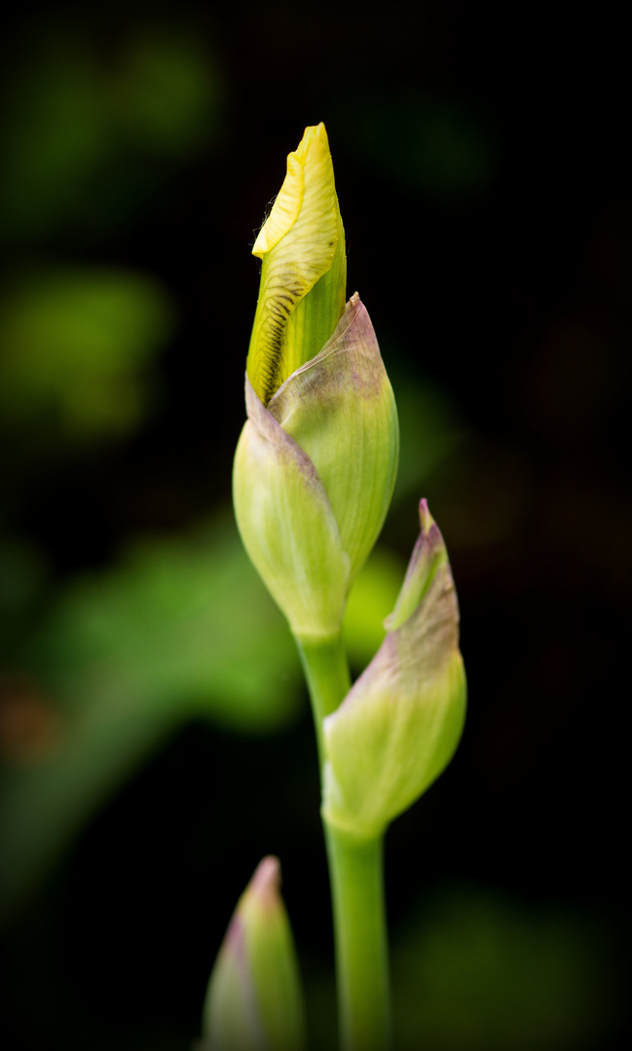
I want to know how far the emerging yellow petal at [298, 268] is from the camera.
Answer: 23.5 centimeters
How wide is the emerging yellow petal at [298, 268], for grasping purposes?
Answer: 1.5 centimeters
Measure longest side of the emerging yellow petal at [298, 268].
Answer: 4.7 centimeters
